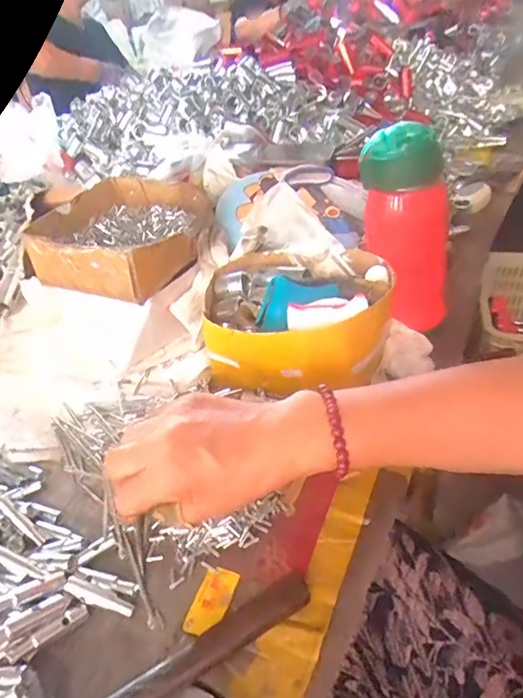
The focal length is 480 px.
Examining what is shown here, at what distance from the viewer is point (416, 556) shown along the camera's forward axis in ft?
1.485

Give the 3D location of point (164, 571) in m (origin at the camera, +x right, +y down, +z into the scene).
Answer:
(-0.071, 0.163, 0.350)

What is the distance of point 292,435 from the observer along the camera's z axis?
1.061ft

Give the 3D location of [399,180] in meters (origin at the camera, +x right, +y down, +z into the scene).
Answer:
(0.130, -0.159, 0.451)

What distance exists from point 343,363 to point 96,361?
31.2 centimetres

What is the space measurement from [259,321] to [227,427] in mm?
153

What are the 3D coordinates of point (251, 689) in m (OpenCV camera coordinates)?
(-0.006, 0.199, 0.280)

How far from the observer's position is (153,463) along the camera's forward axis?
317 mm

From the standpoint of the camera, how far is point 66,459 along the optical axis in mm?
454

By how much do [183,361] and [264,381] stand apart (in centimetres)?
11.7

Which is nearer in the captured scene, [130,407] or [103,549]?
[103,549]

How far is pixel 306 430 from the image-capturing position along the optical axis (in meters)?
0.326

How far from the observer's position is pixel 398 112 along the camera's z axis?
3.492 ft

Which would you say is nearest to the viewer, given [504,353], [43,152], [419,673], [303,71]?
[419,673]

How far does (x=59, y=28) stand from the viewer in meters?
1.750

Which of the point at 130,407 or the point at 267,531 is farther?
the point at 130,407

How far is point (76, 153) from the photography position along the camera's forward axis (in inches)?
32.87

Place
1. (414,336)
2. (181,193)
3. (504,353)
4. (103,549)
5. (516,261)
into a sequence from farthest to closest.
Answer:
(516,261) > (504,353) > (181,193) > (414,336) > (103,549)

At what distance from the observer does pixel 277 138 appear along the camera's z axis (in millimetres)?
820

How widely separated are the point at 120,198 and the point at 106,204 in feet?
0.069

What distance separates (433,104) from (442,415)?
104.0cm

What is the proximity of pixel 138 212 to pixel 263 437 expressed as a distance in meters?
0.406

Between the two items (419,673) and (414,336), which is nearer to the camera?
(419,673)
